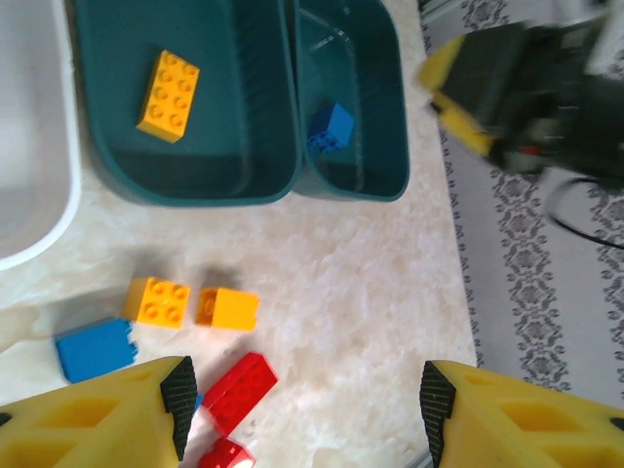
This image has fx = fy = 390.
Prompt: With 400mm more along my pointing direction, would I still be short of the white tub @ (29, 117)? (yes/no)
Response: No.

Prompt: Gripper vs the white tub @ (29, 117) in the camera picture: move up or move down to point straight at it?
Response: up

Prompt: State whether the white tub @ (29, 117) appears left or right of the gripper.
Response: left

